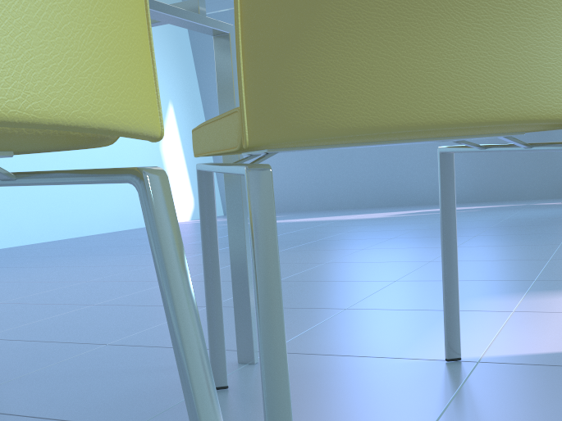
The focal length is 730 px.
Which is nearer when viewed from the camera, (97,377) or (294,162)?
(97,377)

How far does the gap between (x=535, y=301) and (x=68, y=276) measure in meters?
1.68

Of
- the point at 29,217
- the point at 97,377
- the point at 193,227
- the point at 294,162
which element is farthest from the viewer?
the point at 294,162

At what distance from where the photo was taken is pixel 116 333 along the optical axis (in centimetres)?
151

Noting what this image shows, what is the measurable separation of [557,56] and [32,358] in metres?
1.06

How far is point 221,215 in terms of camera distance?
6.35 m

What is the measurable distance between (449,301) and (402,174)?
4.67m

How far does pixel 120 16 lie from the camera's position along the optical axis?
1.34 feet

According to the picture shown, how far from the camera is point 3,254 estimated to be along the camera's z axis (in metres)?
3.83

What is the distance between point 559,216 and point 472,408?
9.88 feet

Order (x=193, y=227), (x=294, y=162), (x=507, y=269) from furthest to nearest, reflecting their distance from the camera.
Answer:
(x=294, y=162) → (x=193, y=227) → (x=507, y=269)

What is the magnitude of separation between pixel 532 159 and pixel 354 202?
1.40m

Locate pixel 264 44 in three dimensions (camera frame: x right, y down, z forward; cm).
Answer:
(-1, -15, 64)

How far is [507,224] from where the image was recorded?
3.43 m

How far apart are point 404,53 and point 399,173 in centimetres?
513

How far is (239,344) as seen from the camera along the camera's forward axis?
1.20 meters

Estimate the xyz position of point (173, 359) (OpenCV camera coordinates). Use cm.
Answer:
(-19, 26, 126)

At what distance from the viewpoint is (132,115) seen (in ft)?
1.34

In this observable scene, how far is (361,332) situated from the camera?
1.37 metres

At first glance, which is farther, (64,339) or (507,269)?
(507,269)

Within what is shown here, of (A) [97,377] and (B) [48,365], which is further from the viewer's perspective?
(B) [48,365]

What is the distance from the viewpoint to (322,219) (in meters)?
4.87

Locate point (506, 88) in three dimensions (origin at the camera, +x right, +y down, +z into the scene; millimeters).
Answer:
(206, -112, 671)
